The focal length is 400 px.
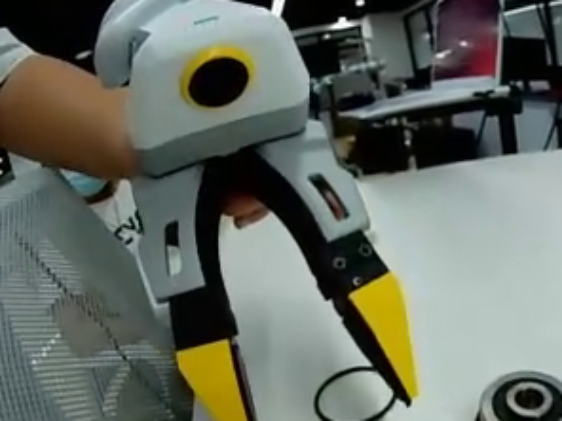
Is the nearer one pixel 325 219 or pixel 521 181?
pixel 325 219

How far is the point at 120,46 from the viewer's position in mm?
151

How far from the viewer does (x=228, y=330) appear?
135mm

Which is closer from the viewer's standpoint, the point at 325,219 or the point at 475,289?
the point at 325,219

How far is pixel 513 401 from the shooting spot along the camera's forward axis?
0.12m

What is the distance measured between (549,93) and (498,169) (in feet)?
5.36

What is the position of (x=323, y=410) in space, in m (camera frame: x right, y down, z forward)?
(0.018, 0.097, 0.177)

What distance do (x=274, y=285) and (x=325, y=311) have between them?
0.07 meters

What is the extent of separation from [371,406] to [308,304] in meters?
0.12

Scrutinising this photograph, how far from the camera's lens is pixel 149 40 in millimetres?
134

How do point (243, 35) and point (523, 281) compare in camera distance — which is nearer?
point (243, 35)

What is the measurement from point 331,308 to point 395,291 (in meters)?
0.13

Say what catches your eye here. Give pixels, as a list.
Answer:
- loose black rubber ring (354,397)

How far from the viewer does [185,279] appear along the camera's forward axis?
0.15 m

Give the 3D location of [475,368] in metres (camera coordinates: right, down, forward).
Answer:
(0.096, 0.077, 0.171)

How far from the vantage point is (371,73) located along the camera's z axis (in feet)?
11.27

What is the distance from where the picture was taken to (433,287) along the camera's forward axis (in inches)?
10.07

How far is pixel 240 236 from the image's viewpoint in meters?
0.49
